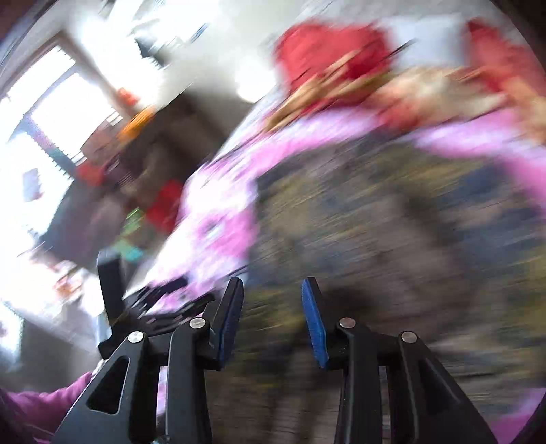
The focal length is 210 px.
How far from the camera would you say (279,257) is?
23.0 cm

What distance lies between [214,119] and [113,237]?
152.5 centimetres

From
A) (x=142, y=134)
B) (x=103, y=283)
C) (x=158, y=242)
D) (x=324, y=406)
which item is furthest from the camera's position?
(x=158, y=242)

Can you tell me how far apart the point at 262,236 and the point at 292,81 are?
60.7cm

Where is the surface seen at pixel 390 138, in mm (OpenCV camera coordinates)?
(134, -104, 197)

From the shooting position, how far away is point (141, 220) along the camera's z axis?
177.7cm

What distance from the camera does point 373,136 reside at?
0.670 ft

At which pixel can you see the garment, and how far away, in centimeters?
[392,218], 16.3 centimeters

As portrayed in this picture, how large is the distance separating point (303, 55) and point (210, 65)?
93.4 centimetres

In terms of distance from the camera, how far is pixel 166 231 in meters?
1.496

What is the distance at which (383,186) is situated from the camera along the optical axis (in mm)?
178

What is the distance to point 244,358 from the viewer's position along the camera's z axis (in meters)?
0.193

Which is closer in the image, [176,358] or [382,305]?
[176,358]

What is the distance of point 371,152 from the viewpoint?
0.638 feet

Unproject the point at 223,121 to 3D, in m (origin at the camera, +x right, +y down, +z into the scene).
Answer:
(-0.410, -0.881, 1.530)

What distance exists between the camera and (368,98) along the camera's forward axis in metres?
0.242

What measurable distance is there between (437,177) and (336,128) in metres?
0.168

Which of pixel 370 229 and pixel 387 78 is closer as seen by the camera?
pixel 370 229
